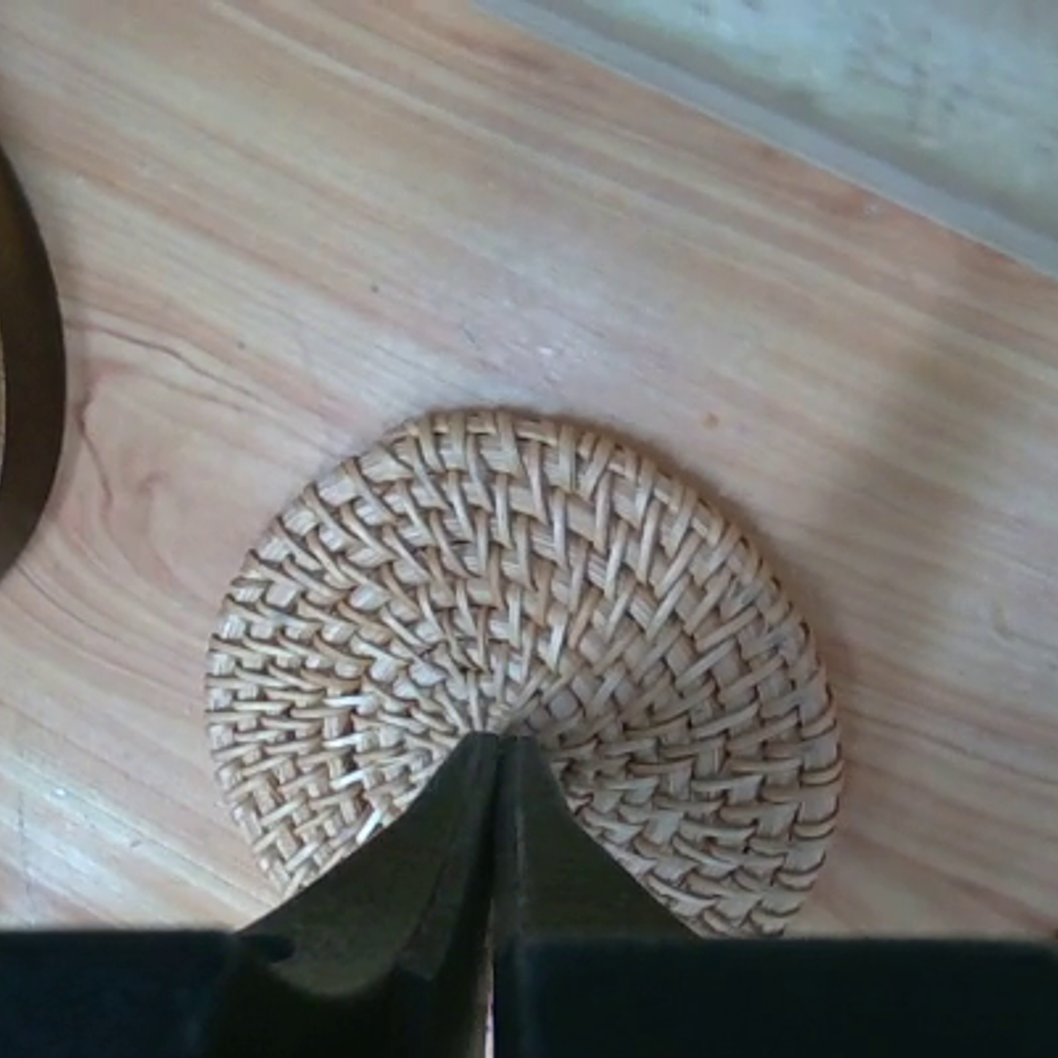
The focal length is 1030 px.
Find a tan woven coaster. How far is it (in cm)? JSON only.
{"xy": [502, 573], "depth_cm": 14.4}
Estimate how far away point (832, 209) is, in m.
0.122
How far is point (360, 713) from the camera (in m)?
0.156
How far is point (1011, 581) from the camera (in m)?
0.128
